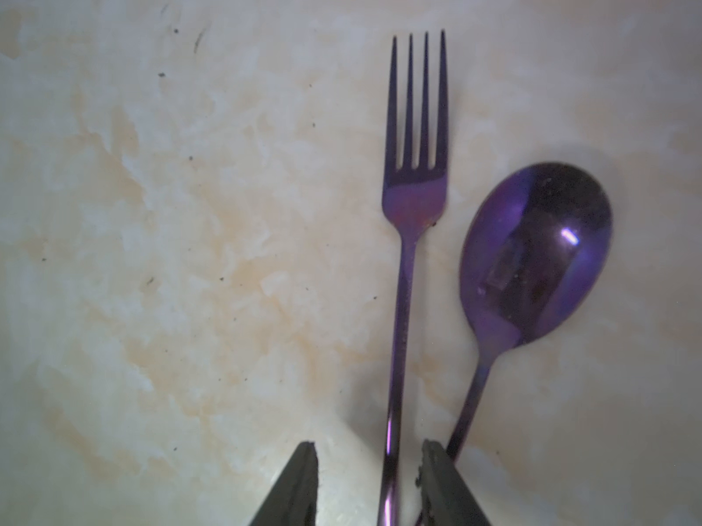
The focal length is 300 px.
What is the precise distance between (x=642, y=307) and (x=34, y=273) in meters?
0.256

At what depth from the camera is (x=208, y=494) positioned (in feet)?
0.407

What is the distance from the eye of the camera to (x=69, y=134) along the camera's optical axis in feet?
0.538

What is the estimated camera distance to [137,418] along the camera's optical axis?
13.8cm

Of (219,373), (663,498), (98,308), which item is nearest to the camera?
(663,498)

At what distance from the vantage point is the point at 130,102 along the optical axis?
0.155 m

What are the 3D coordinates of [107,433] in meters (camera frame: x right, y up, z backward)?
(-0.110, -0.072, -0.142)

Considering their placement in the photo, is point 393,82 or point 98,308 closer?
point 393,82

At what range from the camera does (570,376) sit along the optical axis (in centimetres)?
8.8

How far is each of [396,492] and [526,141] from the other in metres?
0.121

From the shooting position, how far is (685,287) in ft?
0.267

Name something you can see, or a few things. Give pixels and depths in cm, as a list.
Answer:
- purple fork (413, 195): 10.5 cm
- purple spoon (537, 254): 8.2 cm

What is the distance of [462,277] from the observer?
0.095 meters

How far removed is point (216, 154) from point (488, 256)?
12.1cm

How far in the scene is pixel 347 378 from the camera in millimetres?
109

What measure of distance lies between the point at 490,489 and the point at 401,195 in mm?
97

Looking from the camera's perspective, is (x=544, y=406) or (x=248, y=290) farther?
(x=248, y=290)

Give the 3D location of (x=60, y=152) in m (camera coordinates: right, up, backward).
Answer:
(-0.142, 0.051, -0.159)
